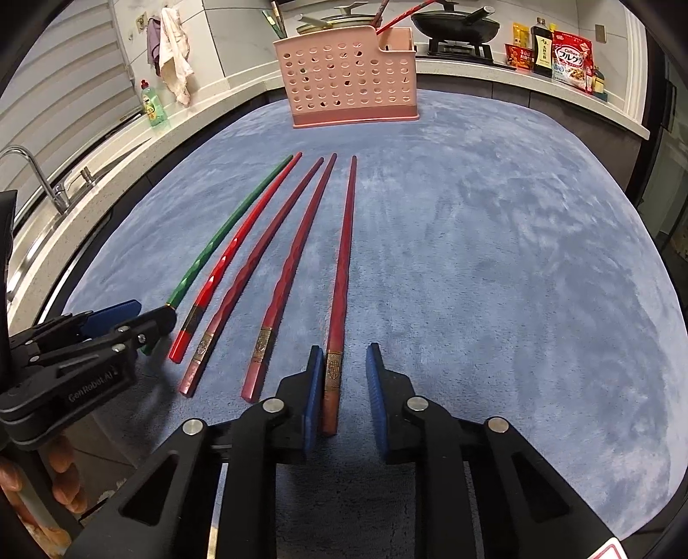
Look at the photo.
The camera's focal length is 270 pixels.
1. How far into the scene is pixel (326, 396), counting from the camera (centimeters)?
about 11.3 centimeters
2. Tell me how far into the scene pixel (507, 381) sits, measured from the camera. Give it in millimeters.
about 104 millimeters
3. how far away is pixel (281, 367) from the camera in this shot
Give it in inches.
about 5.0 inches
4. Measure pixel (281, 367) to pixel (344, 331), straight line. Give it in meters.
about 0.037 meters
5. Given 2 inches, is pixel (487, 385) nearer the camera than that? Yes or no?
no
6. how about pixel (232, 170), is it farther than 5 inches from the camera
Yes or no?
yes
